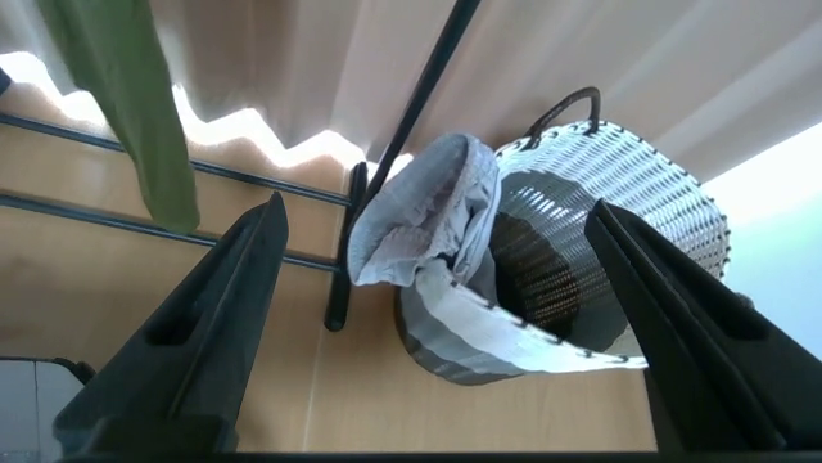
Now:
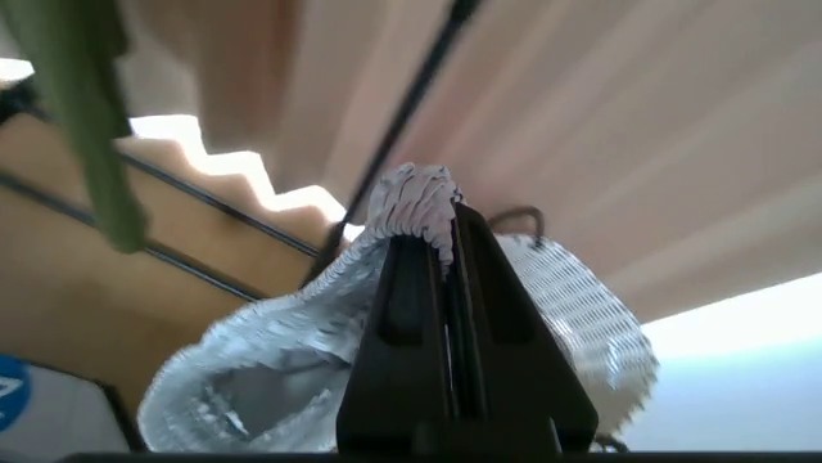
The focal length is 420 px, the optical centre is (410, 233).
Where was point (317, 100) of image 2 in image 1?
[319, 30]
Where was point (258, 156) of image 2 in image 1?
[257, 111]
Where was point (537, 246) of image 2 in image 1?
[591, 130]
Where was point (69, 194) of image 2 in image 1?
[75, 197]
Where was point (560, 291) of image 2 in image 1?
[614, 174]
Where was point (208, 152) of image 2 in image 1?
[204, 120]
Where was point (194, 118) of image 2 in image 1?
[181, 87]
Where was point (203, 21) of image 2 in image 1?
out of view
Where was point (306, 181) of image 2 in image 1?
[316, 128]
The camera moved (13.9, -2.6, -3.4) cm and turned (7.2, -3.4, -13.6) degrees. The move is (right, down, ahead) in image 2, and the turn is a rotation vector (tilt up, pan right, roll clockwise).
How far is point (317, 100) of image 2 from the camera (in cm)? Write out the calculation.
In image 1: (319, 30)
Lens distortion: small
Corrected for the turn = (319, 30) rotated by (-7.2, 3.4, 13.6) degrees = (390, 81)
Shift in x = 390 - 317 = 73 px
Pixels from centre = 390 - 410 = -20 px
Depth = (focal length × move right - pixels from centre × move ahead) / shift = (420 × 13.9 - (-20) × (-3.4)) / 73 = (5838 - 68) / 73 = 5770 / 73 = 79.0 cm
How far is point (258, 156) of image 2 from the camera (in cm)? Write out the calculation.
In image 1: (257, 111)
Lens distortion: small
Corrected for the turn = (257, 111) rotated by (-7.2, 3.4, 13.6) degrees = (314, 140)
Shift in x = 314 - 258 = 56 px
Pixels from centre = 314 - 410 = -96 px
Depth = (focal length × move right - pixels from centre × move ahead) / shift = (420 × 13.9 - (-96) × (-3.4)) / 56 = (5838 - 326.4) / 56 = 5511.6 / 56 = 98.4 cm
